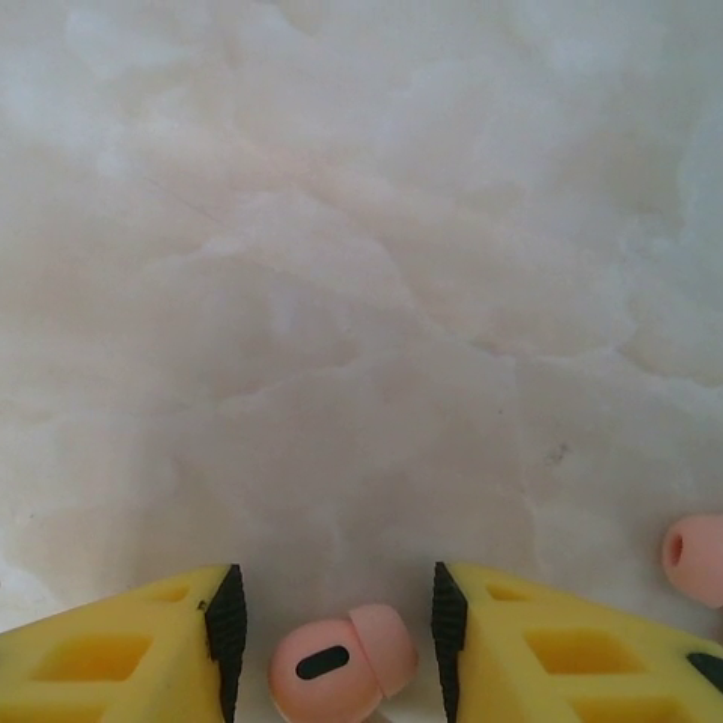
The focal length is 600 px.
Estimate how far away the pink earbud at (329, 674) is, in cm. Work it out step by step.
Physical span ≈ 2.2 cm
Edges: (273, 693), (414, 646)
Apparent span = sqrt((414 - 273)^2 + (693 - 646)^2) = 149 px
Depth = focal length * physical span / apparent span = 600 * 2.2 / 149 = 8.9 cm
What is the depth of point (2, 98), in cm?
9.4
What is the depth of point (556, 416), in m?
0.095
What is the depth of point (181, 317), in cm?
9.4
